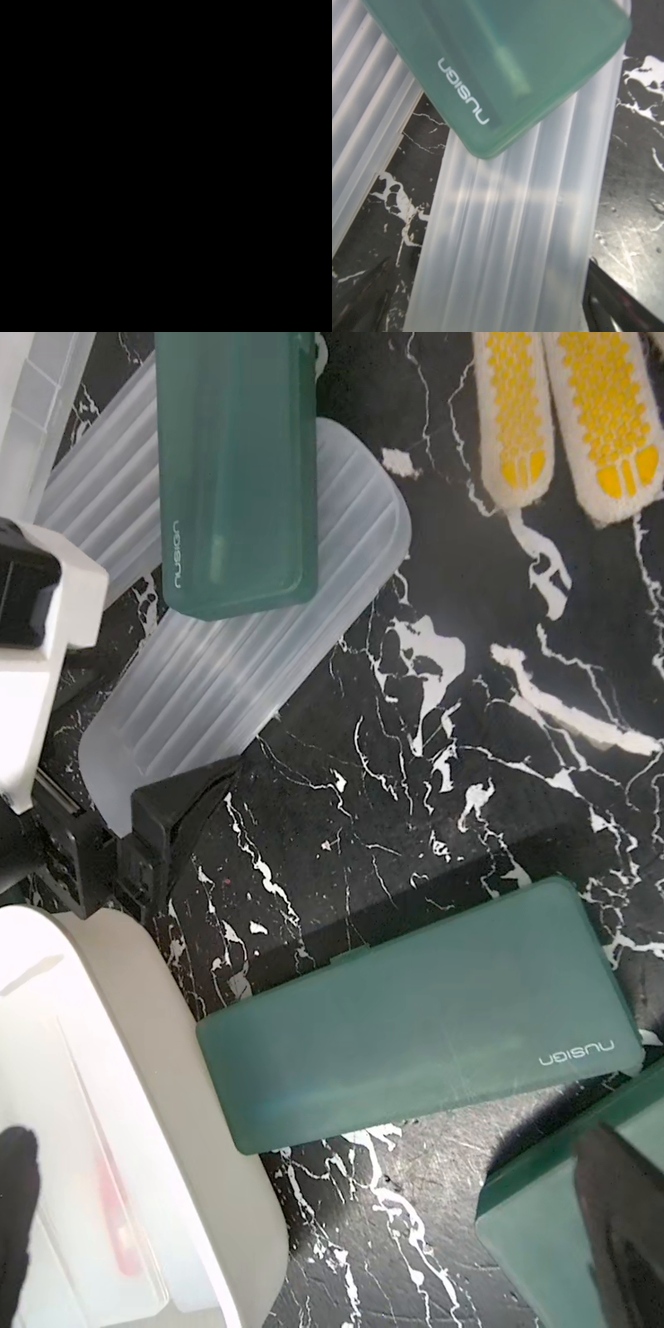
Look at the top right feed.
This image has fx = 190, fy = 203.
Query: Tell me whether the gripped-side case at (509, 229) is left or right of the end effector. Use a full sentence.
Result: To bring the tool in line with the gripped-side case at (509, 229), nudge it right.
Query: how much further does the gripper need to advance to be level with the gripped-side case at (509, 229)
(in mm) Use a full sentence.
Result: The remaining forward travel before the fingers are even with the gripped-side case at (509, 229) is 9 millimeters.
